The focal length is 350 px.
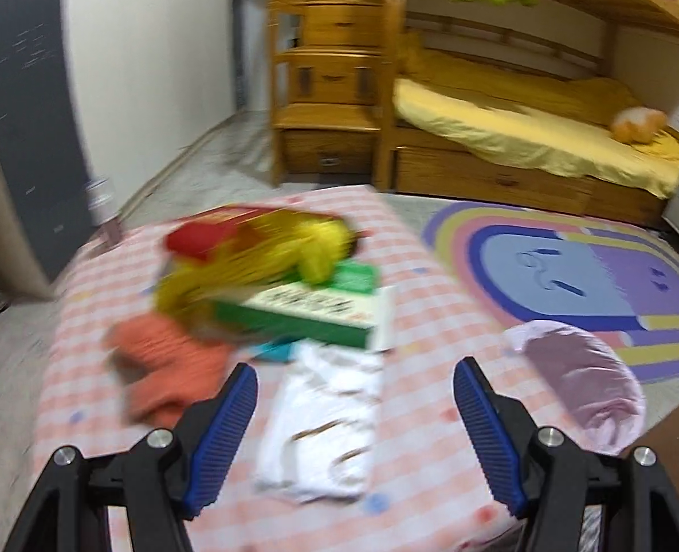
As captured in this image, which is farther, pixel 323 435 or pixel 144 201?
pixel 144 201

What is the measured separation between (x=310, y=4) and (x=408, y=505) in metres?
2.116

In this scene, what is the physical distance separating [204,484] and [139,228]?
18.81 inches

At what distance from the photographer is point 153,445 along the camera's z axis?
0.223 feet

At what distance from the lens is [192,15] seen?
142.7cm

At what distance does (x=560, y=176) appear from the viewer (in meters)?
1.284

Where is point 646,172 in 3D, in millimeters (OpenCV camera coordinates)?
(1480, -518, 1175)

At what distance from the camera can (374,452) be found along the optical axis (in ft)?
0.738

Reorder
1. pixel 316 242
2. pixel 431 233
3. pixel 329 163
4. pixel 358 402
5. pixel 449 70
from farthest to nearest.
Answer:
pixel 449 70, pixel 329 163, pixel 431 233, pixel 316 242, pixel 358 402

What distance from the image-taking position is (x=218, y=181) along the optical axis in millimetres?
1557

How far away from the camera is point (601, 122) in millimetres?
1787

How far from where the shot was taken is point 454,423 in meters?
0.240

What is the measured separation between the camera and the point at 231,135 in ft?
6.862

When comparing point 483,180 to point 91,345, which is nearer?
point 91,345

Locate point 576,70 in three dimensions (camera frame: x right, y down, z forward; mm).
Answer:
(1926, -1712, 2050)

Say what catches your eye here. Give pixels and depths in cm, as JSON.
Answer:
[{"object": "green-and-white box", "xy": [310, 312], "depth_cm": 28.4}, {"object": "white folded cloth", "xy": [328, 427], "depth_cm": 23.0}, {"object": "orange cloth", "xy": [166, 370], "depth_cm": 23.4}, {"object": "pink checked cover", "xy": [413, 502], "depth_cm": 19.4}]

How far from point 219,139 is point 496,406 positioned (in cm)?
231.3

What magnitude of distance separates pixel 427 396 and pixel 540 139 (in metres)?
1.381
